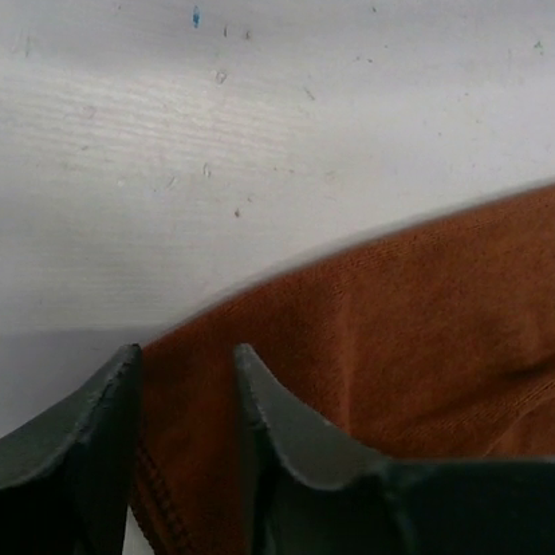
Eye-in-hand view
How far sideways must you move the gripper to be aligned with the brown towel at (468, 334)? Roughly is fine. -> 12 centimeters right
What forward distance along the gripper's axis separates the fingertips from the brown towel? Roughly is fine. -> 5 centimeters
